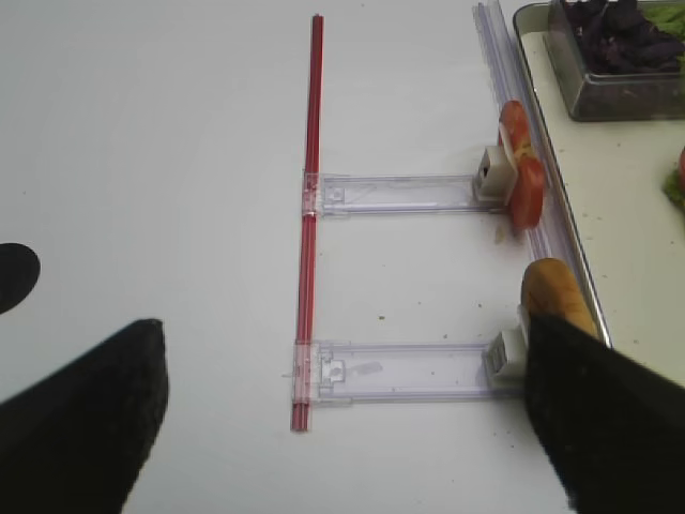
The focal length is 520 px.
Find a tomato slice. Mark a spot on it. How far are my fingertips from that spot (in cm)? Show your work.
Where the fingertips would meet: pixel (348, 353), depth: about 12.1 cm
Tomato slice: pixel (529, 190), depth: about 33.5 cm
Ahead = object depth - fingertip depth = 33.5 - 12.1 = 21.4 cm
Right of the fingertips: about 11.7 cm
Down from the fingertips: about -5.5 cm
Straight-line distance = sqrt(ahead^2 + right^2 + down^2) = sqrt(21.4^2 + 11.7^2 + (-5.5)^2) = 25.0 cm
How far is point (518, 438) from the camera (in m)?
0.109
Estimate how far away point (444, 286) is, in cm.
36.0
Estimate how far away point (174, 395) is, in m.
0.106
